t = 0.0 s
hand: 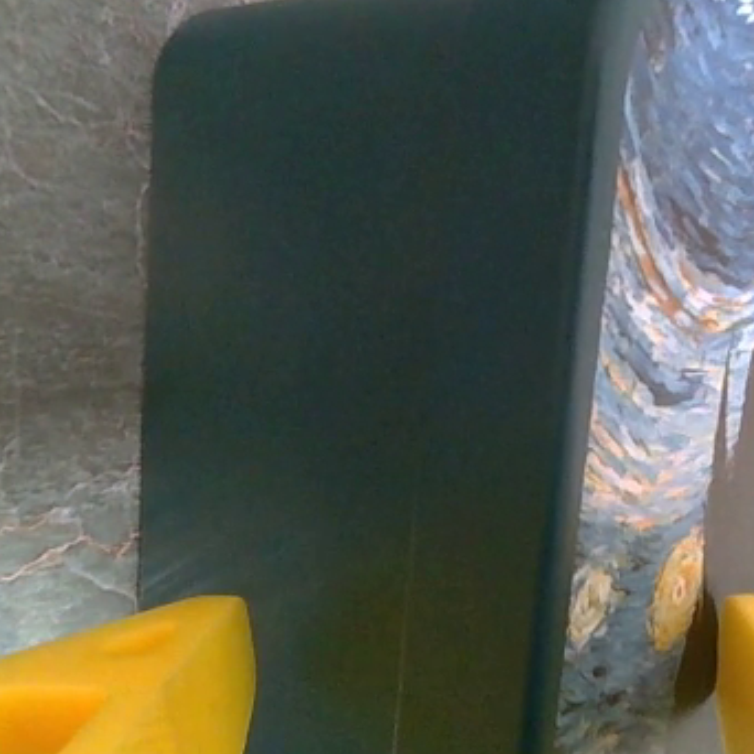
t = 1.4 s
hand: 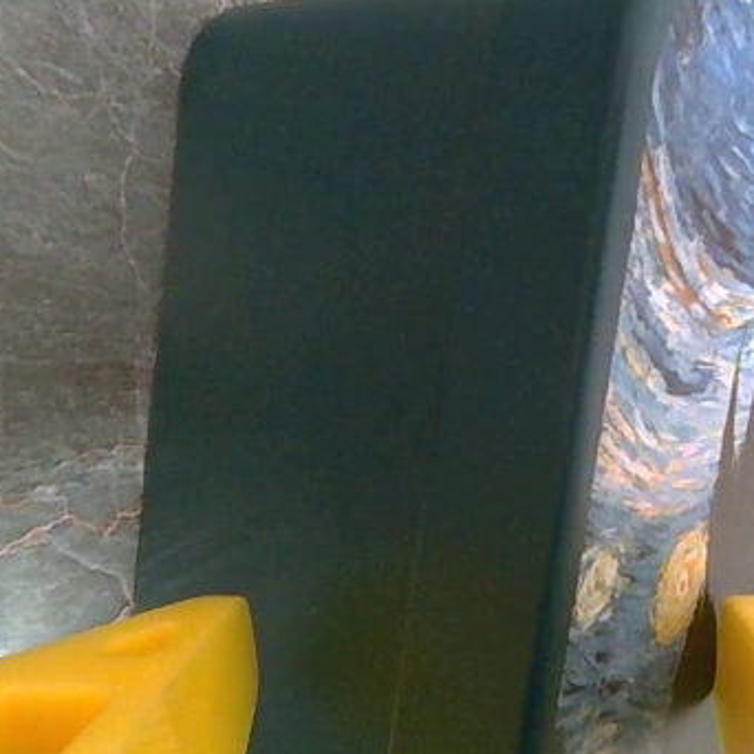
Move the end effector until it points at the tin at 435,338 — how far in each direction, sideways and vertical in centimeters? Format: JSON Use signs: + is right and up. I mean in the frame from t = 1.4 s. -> {"right_cm": -0.4, "up_cm": 3.6}
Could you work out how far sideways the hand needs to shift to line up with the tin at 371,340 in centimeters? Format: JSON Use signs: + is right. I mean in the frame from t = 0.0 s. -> {"right_cm": -1.0}
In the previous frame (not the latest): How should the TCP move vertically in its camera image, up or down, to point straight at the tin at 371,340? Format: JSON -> {"answer": "up"}
